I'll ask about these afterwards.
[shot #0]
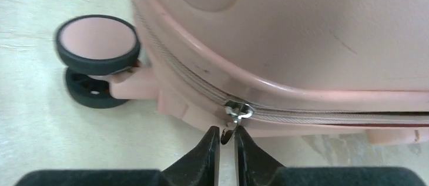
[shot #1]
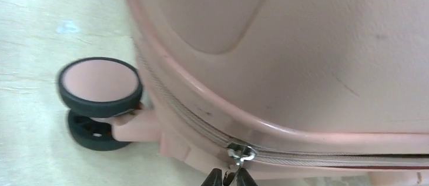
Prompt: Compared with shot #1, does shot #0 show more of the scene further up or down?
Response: down

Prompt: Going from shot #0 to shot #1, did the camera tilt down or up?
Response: up

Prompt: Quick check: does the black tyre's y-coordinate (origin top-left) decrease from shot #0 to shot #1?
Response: no

